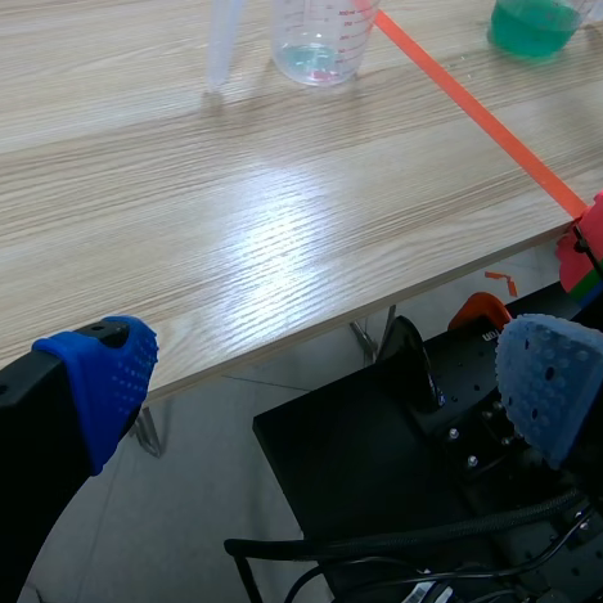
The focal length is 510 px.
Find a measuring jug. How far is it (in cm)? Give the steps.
Pixel: (318, 35)
Opposite edges: (271, 42), (367, 42)
Size in pixels = 367 - 271 = 96 px
True size: about 7.4 cm
Distance from the camera = focal length * true size / size in pixels = 510 * 7.4 / 96 = 39.3 cm
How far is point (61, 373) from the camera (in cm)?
9.1
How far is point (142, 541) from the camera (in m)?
0.870
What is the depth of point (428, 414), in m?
0.506
